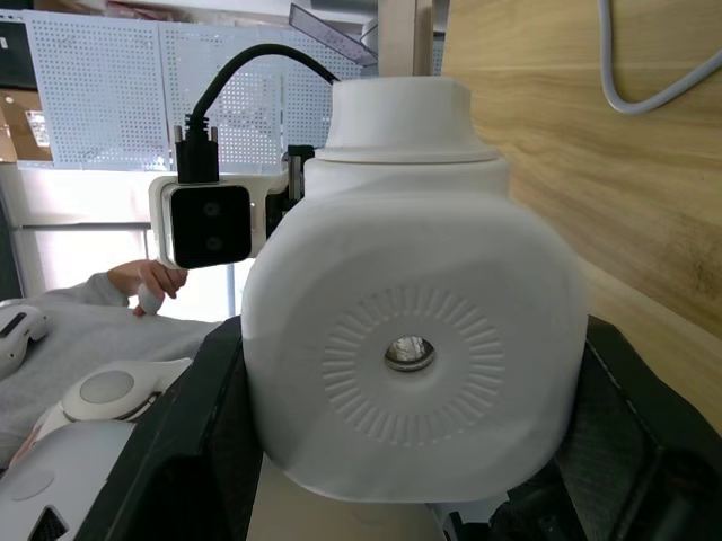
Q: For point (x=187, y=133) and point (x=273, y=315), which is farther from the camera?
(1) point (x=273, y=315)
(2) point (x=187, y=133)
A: (2) point (x=187, y=133)
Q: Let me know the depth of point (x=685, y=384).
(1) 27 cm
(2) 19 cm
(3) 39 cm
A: (1) 27 cm
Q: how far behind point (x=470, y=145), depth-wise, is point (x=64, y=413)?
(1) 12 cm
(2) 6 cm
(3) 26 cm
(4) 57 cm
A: (3) 26 cm
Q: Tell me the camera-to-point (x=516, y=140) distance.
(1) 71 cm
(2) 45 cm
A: (2) 45 cm
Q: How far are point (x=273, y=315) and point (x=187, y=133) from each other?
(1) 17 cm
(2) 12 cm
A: (1) 17 cm
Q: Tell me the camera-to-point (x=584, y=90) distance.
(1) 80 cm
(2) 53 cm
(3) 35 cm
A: (3) 35 cm
